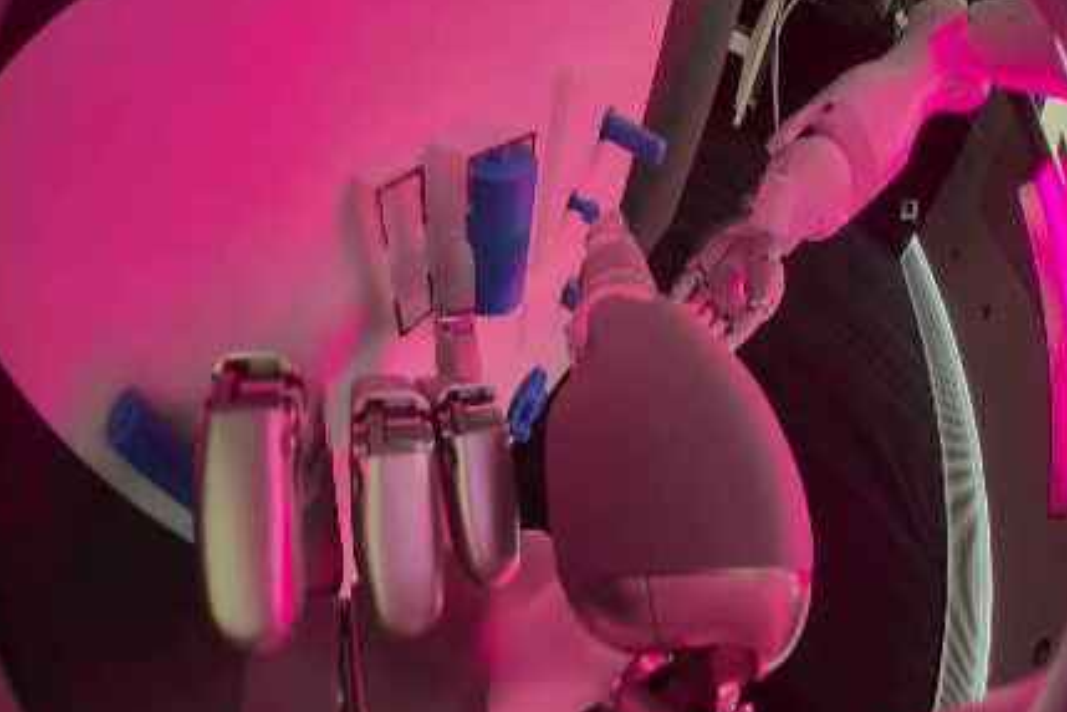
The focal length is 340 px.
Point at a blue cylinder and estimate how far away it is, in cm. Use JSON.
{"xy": [503, 182], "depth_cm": 11.5}
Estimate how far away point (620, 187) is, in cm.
30.6
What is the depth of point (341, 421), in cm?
14.1
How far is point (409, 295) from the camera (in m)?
0.127
